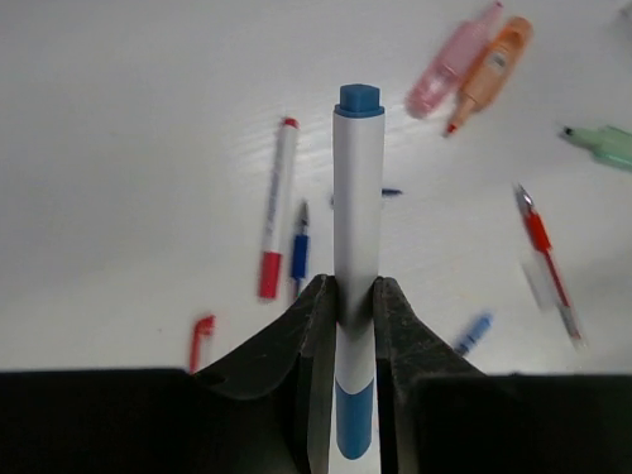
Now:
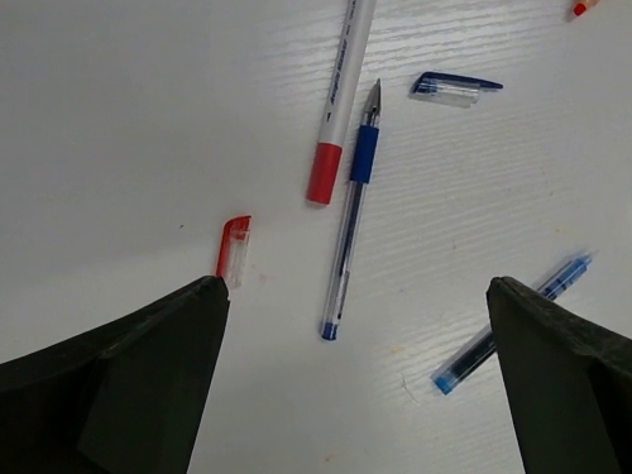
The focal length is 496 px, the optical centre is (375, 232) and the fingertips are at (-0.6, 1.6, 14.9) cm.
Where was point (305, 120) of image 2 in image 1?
[251, 236]
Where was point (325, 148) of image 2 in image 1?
[268, 256]
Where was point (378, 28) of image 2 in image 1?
[300, 160]
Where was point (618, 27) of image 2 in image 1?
[485, 137]
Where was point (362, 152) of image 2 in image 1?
[297, 255]
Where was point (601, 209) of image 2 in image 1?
[494, 275]
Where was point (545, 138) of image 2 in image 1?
[441, 226]
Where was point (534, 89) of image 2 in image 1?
[427, 190]
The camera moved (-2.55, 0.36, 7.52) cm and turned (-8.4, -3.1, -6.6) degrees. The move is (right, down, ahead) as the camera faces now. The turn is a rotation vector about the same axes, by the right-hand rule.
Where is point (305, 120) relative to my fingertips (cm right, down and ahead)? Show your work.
In image 1: (251, 236)
Lens distortion: small
Without the rotation = (251, 236) rotated by (8.4, 3.1, 6.6) degrees = (282, 151)
Parallax in y = 151 - 120 = 31 px
Pixels from centre = 151 - 232 = -81 px
Depth = (focal length × move down - pixels from centre × move ahead) / parallax = (496 × 0.36 - (-81) × 7.52) / 31 = (178.56 - (-609.12)) / 31 = 787.68 / 31 = 25.4 cm
Right of the camera = (x - centre x) × depth / focal length = (305 - 375) × 25.4 / 496 = -3.6 cm
Down from the camera = (y - centre y) × depth / focal length = (120 - 232) × 25.4 / 496 = -5.7 cm
From the fingertips = (right, down, depth) - fingertips = (-3.6, -5.7, 25.4) - (-0.6, 1.6, 14.9) = (-3.0, -7.3, 10.5) cm
Would closing now pinch that exact spot? no
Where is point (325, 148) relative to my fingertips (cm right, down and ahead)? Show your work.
In image 1: (268, 256)
Lens distortion: small
Without the rotation = (268, 256) rotated by (8.4, 3.1, 6.6) degrees = (297, 172)
Parallax in x = 297 - 325 = -28 px
Pixels from centre = 297 - 375 = -78 px
Depth = (focal length × move right - pixels from centre × move ahead) / parallax = (496 × (-2.55) - (-78) × 7.52) / (-28) = (-1264.8 - (-586.56)) / (-28) = -678.24 / (-28) = 24.2 cm
Right of the camera = (x - centre x) × depth / focal length = (325 - 375) × 24.2 / 496 = -2.4 cm
Down from the camera = (y - centre y) × depth / focal length = (148 - 232) × 24.2 / 496 = -4.1 cm
From the fingertips = (right, down, depth) - fingertips = (-2.4, -4.1, 24.2) - (-0.6, 1.6, 14.9) = (-1.8, -5.7, 9.3) cm
Would closing now pinch that exact spot? no
